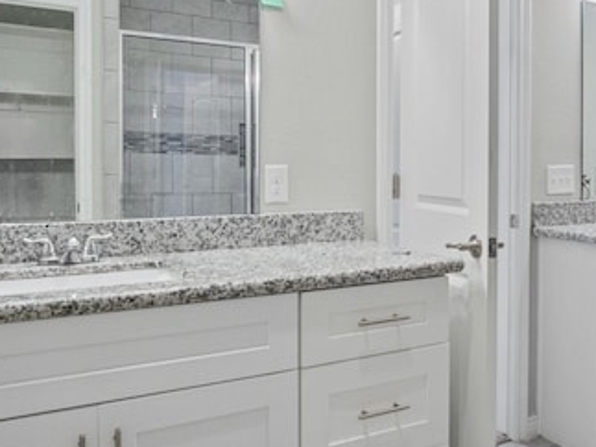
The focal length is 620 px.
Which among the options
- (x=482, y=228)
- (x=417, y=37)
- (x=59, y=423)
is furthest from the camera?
(x=417, y=37)

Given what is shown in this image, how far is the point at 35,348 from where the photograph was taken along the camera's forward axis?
50.6 inches

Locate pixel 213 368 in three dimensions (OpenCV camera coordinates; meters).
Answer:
(-0.18, 0.32, 1.41)

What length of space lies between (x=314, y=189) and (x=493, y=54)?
752 millimetres

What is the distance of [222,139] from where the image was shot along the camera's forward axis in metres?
1.97

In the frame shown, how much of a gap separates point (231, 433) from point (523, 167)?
1.63 meters

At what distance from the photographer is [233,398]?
143cm

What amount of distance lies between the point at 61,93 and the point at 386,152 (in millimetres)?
1020

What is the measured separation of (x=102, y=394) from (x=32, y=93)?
90 cm

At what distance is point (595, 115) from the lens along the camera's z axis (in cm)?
261

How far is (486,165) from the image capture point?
1.63 m

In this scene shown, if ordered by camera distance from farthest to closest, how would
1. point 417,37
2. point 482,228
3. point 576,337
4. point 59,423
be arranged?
point 576,337, point 417,37, point 482,228, point 59,423

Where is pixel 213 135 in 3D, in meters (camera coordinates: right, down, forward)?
(-0.25, -0.27, 1.96)

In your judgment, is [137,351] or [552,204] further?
[552,204]

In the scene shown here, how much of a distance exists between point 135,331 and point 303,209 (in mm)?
848

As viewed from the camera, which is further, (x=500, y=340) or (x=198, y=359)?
(x=500, y=340)

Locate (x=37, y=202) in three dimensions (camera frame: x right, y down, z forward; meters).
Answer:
(-0.70, -0.06, 1.81)

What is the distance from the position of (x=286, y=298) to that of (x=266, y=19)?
3.22ft

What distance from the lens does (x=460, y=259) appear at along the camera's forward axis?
5.65ft

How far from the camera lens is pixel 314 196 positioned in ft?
6.83

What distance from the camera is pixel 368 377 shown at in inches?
61.7

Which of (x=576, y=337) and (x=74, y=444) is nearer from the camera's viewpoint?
(x=74, y=444)

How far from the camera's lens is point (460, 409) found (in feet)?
5.99
